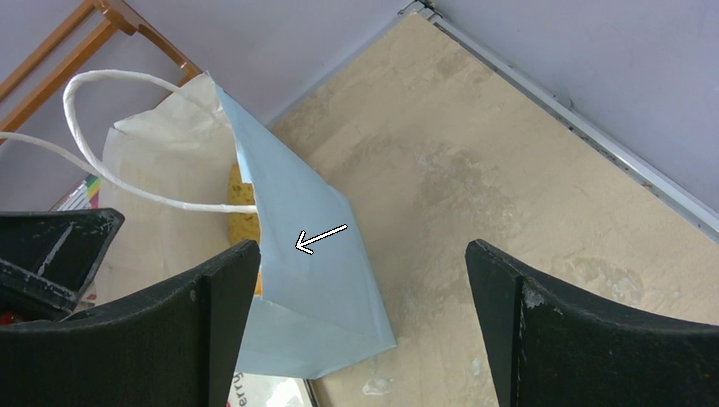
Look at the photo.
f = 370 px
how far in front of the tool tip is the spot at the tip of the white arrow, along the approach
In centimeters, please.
7.2 centimetres
